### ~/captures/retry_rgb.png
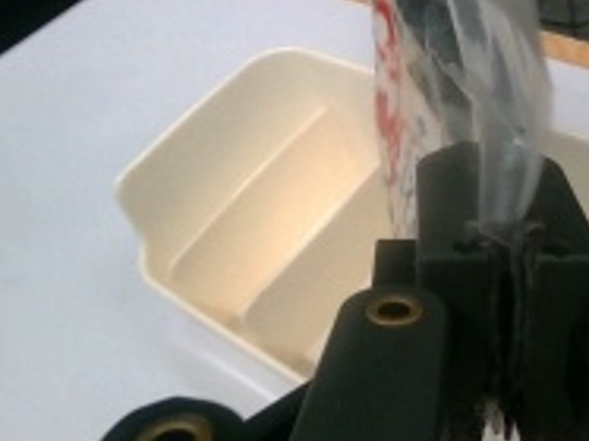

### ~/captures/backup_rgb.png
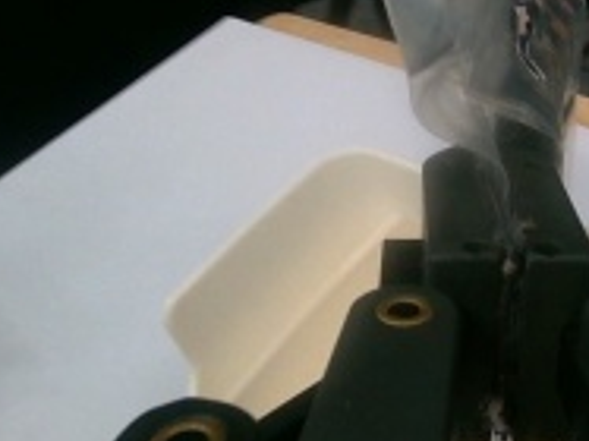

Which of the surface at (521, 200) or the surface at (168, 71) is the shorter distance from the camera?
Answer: the surface at (521, 200)
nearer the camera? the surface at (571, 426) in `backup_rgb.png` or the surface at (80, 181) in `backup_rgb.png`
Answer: the surface at (571, 426) in `backup_rgb.png`
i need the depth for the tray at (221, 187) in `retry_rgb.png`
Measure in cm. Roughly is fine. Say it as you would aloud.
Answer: thirty-nine centimetres
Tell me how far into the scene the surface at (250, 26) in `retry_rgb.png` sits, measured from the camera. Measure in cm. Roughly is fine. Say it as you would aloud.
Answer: fifty-seven centimetres
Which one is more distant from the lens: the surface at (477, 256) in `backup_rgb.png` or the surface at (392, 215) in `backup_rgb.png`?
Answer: the surface at (392, 215) in `backup_rgb.png`
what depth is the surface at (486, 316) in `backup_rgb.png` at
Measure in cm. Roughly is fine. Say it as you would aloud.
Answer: eight centimetres
